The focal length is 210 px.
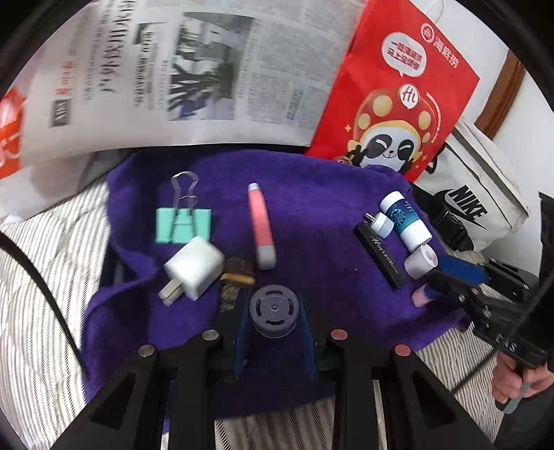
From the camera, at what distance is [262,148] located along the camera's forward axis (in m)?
0.203

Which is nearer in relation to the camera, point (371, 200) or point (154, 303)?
point (154, 303)

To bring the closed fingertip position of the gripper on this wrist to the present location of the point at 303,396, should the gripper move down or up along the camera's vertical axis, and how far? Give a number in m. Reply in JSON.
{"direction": "down", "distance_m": 0.065}

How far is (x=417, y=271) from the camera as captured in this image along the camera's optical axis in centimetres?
18.9

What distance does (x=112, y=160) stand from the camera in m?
0.176

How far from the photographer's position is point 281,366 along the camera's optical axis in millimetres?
121

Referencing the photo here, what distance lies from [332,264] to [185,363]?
150mm

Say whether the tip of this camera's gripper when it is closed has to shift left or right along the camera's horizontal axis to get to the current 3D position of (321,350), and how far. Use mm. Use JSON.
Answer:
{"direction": "right", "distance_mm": 18}

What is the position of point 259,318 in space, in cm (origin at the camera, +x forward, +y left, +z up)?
(10.6, 0.7, -4.1)

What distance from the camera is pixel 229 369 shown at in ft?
0.209

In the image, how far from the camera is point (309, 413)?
0.355 feet

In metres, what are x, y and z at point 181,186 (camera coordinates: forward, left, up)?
(0.177, 0.083, 0.049)

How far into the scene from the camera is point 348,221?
0.223 metres

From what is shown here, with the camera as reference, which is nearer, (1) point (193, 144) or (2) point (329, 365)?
(2) point (329, 365)

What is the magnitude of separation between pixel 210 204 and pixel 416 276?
22.4cm

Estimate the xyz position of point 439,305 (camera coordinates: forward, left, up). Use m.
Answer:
(0.179, -0.188, -0.073)

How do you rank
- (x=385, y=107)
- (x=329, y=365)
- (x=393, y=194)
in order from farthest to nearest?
(x=393, y=194), (x=385, y=107), (x=329, y=365)

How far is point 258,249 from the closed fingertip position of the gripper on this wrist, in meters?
0.039

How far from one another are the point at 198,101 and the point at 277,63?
7.7cm

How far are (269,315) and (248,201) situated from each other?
120mm

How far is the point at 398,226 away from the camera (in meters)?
0.223

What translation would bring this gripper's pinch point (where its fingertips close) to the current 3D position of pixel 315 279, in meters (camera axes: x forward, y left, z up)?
(0.038, -0.034, 0.003)

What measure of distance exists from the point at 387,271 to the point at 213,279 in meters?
0.157

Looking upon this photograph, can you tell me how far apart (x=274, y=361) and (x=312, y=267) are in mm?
83

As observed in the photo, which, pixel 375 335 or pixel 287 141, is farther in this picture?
pixel 287 141

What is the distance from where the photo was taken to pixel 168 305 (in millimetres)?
123

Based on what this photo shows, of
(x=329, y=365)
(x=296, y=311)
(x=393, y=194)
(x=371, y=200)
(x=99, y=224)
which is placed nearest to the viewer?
(x=329, y=365)
